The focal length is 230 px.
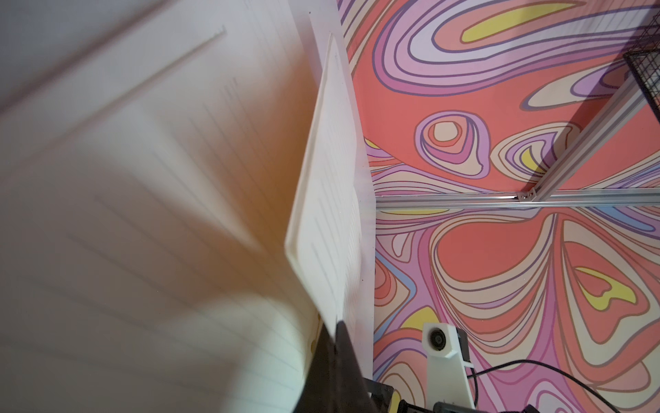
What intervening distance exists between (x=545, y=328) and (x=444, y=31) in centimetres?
63.5

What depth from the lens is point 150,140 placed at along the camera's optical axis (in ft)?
0.200

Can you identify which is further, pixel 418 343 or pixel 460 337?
pixel 418 343

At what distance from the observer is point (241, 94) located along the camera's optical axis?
0.093 metres

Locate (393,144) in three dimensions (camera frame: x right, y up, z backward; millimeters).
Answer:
(150, 134, -557)

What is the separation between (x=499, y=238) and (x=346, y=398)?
2.465ft

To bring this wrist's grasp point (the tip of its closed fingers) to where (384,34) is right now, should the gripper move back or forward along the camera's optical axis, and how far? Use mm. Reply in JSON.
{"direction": "forward", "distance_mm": 264}

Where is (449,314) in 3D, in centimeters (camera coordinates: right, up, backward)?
(30.4, -26.9, -59.6)

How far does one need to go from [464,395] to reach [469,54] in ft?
1.446

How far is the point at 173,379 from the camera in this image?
67mm

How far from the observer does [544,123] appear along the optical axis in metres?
0.475

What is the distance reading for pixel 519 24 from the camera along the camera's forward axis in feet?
1.102

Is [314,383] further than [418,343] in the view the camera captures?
No

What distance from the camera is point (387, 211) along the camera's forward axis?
2.527 ft

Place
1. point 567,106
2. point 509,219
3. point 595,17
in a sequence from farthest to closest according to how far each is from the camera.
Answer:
1. point 509,219
2. point 567,106
3. point 595,17

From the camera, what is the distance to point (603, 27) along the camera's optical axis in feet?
1.086

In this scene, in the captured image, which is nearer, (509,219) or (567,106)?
(567,106)

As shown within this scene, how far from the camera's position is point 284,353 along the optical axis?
12.8 centimetres

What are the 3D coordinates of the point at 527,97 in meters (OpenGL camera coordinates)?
(0.366, 0.184, -0.431)

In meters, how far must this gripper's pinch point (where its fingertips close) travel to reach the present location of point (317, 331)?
0.069

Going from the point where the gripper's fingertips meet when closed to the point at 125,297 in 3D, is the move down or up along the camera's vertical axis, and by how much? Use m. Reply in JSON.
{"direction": "up", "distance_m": 0.029}

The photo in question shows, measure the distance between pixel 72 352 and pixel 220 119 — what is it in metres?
0.069

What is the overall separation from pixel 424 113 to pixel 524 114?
19.2 centimetres

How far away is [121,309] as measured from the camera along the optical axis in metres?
0.055

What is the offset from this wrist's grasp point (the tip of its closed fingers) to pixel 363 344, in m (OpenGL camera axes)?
(0.059, -0.189, -0.324)

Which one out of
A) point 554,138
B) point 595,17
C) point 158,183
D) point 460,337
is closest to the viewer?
point 158,183

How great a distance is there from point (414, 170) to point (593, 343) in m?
0.523
